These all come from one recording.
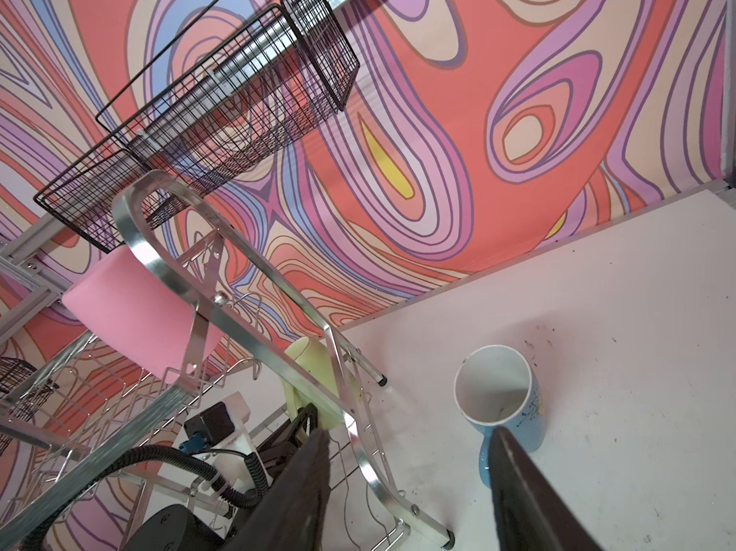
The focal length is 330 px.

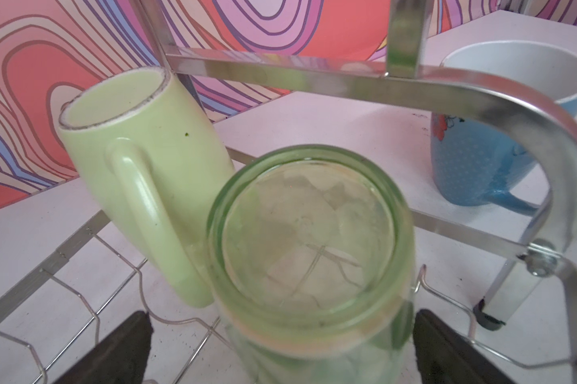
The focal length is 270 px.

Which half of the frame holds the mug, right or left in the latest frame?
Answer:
Left.
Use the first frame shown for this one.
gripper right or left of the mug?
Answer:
Left.
